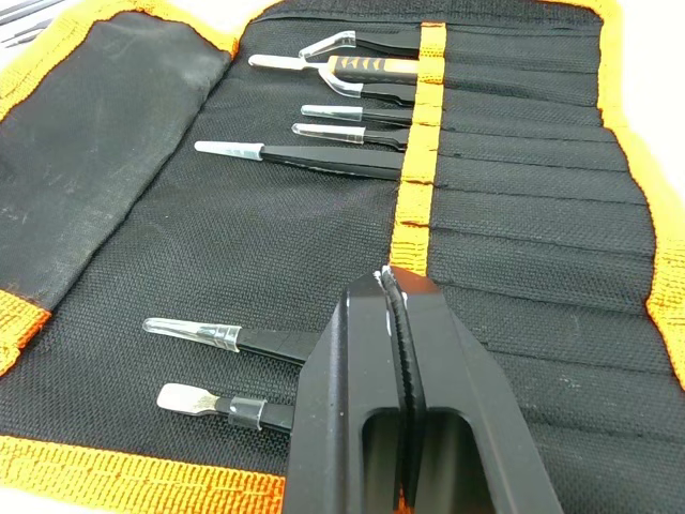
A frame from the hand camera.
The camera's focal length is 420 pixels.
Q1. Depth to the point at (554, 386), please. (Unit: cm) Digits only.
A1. 10

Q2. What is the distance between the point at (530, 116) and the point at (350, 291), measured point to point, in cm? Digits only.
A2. 12

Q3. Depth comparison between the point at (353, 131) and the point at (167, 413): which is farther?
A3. point at (353, 131)

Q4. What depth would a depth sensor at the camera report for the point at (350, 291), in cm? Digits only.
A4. 8

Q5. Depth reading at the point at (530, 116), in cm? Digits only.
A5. 16

